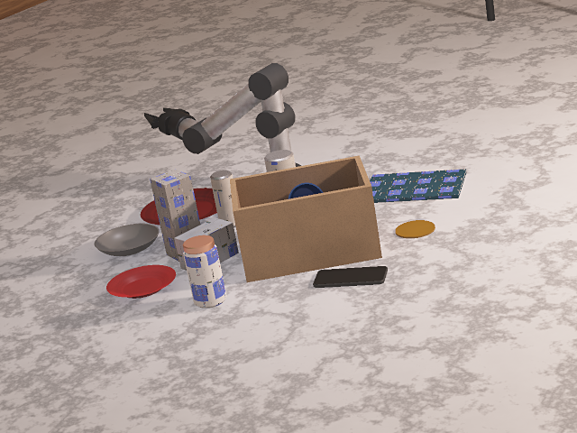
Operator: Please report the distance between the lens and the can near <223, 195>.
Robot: I'd say 2.97 m.
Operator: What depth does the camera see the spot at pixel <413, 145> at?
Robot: The depth is 3.32 m.
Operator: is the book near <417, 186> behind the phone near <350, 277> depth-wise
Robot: Yep.
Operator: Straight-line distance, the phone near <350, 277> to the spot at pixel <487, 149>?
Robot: Straight line: 0.76 m.
